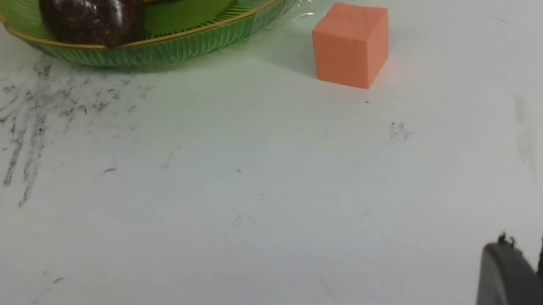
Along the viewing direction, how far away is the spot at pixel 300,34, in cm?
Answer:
39.5 centimetres
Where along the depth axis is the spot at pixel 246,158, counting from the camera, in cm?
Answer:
31.7 centimetres
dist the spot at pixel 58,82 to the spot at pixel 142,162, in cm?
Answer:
11.4 centimetres
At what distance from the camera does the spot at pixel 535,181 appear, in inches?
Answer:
10.7 inches
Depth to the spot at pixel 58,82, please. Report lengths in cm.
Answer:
39.8 centimetres
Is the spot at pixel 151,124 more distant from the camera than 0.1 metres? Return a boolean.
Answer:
true
